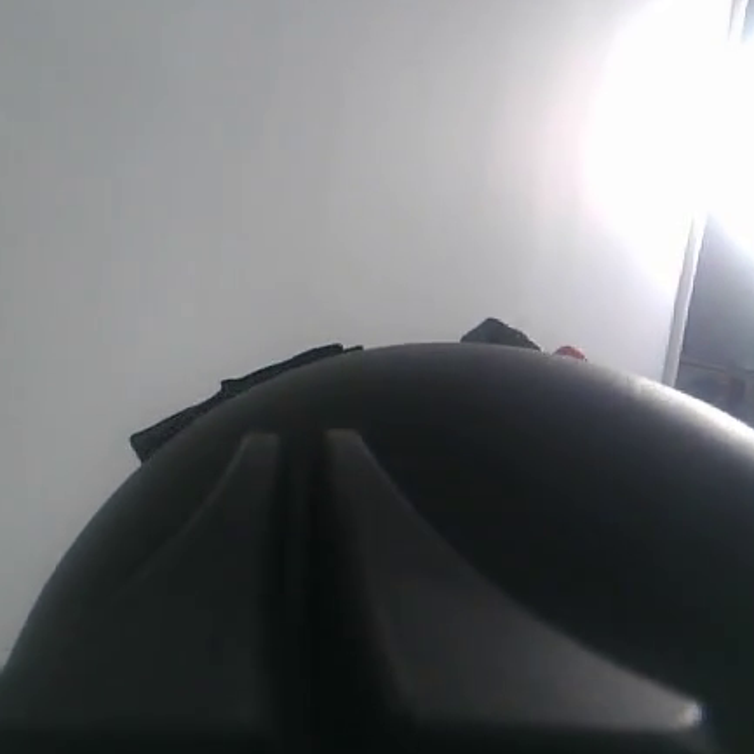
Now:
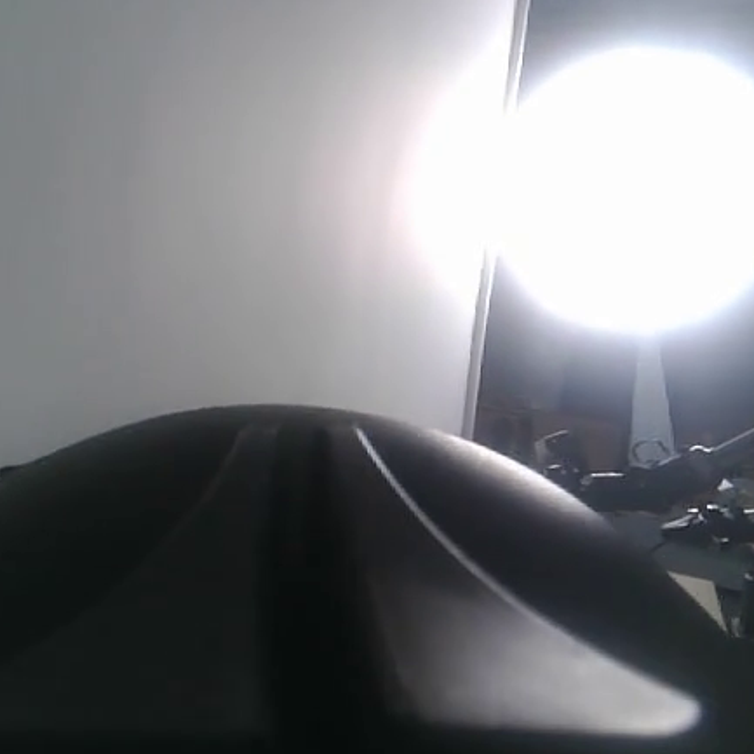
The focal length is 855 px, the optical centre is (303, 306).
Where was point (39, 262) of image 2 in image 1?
[260, 259]
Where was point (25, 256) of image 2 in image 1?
[248, 255]
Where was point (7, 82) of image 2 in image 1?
[235, 105]
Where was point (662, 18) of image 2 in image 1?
out of view
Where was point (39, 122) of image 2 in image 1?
[260, 137]
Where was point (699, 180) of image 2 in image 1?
out of view
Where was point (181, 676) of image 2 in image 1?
on the gripper
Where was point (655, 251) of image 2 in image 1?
out of view
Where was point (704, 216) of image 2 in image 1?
out of view
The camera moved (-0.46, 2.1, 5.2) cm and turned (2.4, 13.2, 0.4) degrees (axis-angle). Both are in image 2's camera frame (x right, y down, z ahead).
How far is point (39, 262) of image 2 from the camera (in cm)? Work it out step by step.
Match in image 1: (260, 259)
Lens distortion: small
Corrected for the turn = (260, 259) rotated by (-2.4, -13.2, -0.4) degrees = (57, 295)
Disparity in y = 295 − 262 = 33 px
Pixels from centre = 295 − 306 = -11 px
Depth = (focal length × move down − pixels from centre × move ahead) / disparity = (855 × 2.1 − (-11) × 5.2) / 33 = (1795.5 − (-57.2)) / 33 = 1852.7 / 33 = 56.1 cm
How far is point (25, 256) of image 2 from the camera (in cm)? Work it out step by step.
Match in image 1: (248, 255)
Lens distortion: small
Corrected for the turn = (248, 255) rotated by (-2.4, -13.2, -0.4) degrees = (44, 291)
Disparity in y = 291 − 256 = 35 px
Pixels from centre = 291 − 306 = -15 px
Depth = (focal length × move down − pixels from centre × move ahead) / disparity = (855 × 2.1 − (-15) × 5.2) / 35 = (1795.5 − (-78)) / 35 = 1873.5 / 35 = 53.5 cm
